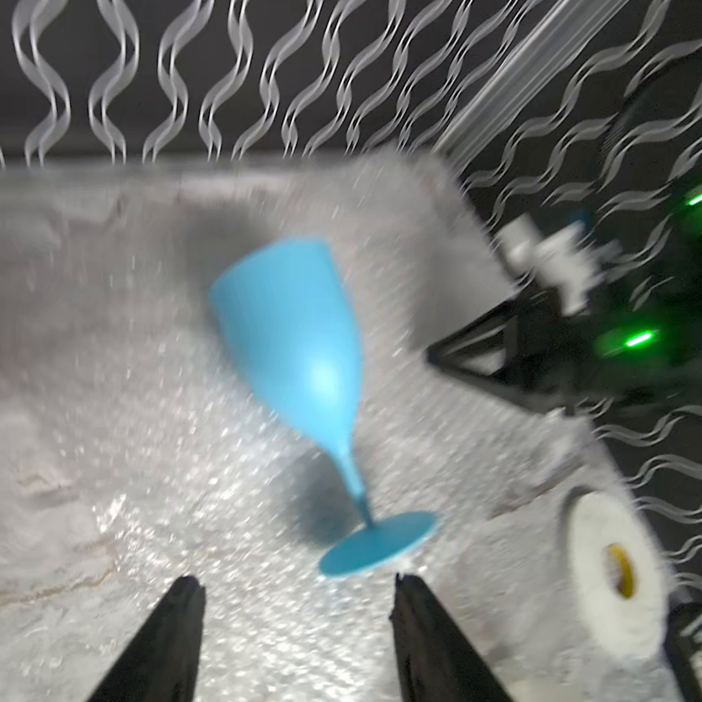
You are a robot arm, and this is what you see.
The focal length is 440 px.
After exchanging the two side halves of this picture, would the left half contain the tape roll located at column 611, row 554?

yes

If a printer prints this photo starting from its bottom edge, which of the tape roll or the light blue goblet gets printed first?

the tape roll

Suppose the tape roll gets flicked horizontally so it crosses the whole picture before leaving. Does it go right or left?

left

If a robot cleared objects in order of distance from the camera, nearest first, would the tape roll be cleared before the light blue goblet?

no

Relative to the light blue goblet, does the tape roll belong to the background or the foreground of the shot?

the background

